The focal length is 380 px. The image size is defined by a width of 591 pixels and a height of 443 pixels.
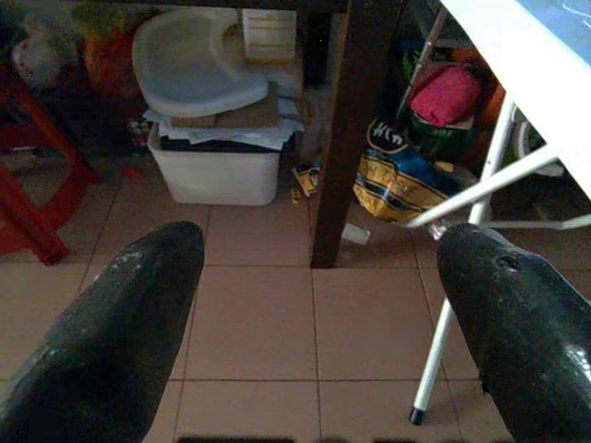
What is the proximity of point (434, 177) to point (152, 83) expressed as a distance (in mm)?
682

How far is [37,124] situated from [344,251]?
2.570 feet

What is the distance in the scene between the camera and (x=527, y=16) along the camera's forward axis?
239 mm

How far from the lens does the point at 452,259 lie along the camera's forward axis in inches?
3.69

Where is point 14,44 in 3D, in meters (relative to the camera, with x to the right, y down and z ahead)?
(-0.656, -0.406, 0.858)

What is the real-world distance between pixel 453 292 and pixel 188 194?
96.8 centimetres

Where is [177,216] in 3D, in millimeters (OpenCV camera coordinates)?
(-331, -12, 1018)

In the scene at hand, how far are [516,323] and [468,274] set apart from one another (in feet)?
0.059

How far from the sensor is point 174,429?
2.326ft

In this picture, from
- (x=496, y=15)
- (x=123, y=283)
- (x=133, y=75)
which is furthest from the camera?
(x=133, y=75)

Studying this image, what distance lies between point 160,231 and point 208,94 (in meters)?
0.852

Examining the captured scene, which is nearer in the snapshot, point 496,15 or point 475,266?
point 475,266

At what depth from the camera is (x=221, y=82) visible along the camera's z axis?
0.893m

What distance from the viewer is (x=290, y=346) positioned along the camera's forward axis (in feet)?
2.695

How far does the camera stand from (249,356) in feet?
2.638

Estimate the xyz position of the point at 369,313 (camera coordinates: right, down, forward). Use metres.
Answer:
(0.163, 0.214, 0.871)

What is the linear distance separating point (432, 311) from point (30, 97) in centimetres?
102.4

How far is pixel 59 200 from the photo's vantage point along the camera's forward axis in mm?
887

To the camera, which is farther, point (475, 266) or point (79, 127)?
point (79, 127)

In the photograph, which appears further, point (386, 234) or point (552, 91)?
point (386, 234)

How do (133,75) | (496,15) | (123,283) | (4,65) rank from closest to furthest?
(123,283), (496,15), (4,65), (133,75)

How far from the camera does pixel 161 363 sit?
0.073 metres

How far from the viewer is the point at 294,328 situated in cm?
84.5
